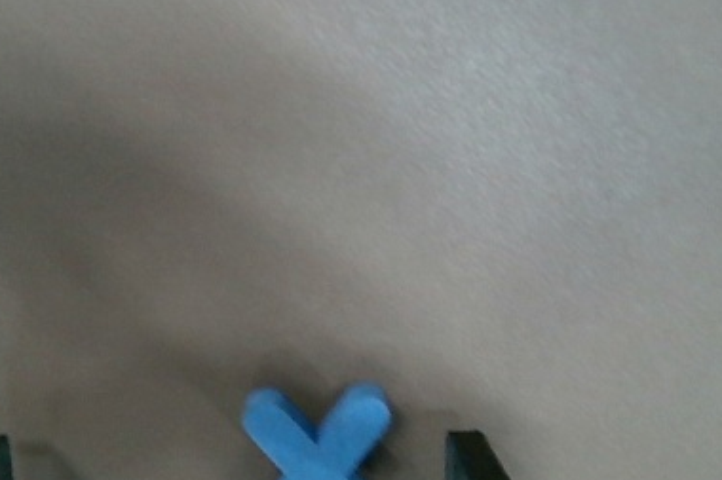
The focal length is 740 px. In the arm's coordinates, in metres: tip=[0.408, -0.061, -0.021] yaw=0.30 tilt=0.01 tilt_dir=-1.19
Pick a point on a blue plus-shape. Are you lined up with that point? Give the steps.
Blue plus-shape: pixel (320, 460)
Where the gripper would land: (231, 444)
Offset right in the picture ≈ 0.018 m
Offset up in the picture ≈ 0.008 m (as if seen from straight overhead; perspective puts the point's pixel below the landing spot)
Picture right, in the arm's axes = (cos(yaw), sin(yaw)) = (cos(0.30), sin(0.30)) = (0.955, 0.296)
Picture up, in the arm's axes = (-sin(yaw), cos(yaw)) = (-0.296, 0.955)
Move = offset right · picture right + offset up · picture up = 0.018 · (0.955, 0.296) + 0.008 · (-0.296, 0.955) = (0.015, 0.013) m
Goal = tip + move = (0.408, -0.061) + (0.015, 0.013) = (0.423, -0.048) m
Distance to move = √(0.015² + 0.013²) = 0.01985 m
Lined up (within 0.02 m)? 0.01985 < 0.02, so yes
